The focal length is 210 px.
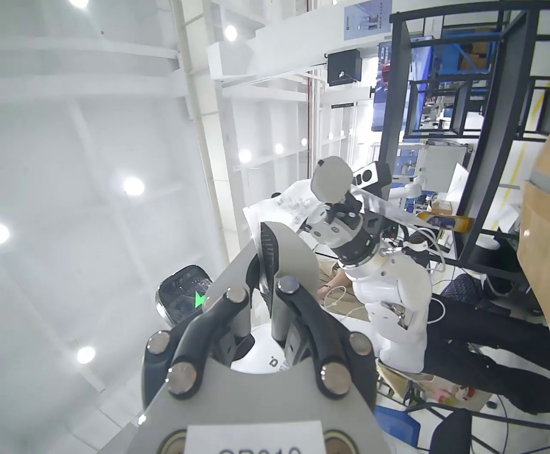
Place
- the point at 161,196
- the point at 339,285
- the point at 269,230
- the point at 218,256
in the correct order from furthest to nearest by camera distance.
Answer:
the point at 218,256 → the point at 161,196 → the point at 339,285 → the point at 269,230

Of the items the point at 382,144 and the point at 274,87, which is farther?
the point at 274,87

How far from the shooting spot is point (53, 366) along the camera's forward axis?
3319 millimetres

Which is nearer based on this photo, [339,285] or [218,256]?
[339,285]

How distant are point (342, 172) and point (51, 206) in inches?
164.13

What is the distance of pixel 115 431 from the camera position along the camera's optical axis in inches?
157.24

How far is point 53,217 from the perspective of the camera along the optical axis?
2930mm

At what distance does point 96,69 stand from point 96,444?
22.125 feet

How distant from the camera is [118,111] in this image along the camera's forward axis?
3.105 m

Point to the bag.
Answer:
[279,207]

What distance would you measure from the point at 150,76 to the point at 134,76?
0.838 ft

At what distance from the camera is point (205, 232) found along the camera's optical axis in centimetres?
466.0

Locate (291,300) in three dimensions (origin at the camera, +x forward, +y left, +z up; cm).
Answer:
(8.0, -1.0, -2.7)

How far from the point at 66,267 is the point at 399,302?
4.490m

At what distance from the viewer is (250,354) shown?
19.74 inches

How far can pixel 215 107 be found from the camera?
352.9 cm

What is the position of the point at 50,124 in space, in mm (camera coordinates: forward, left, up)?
(2610, 2944, 1480)

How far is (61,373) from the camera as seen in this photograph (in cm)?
344.1
